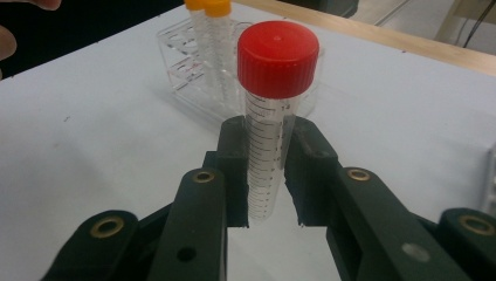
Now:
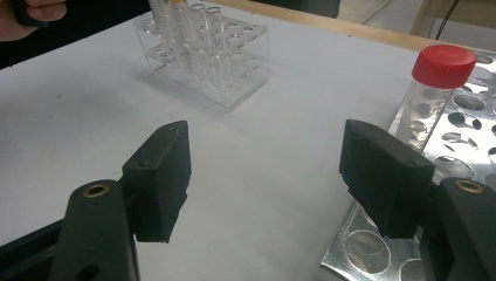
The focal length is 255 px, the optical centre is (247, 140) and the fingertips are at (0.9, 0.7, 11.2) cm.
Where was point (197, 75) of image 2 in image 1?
[231, 102]
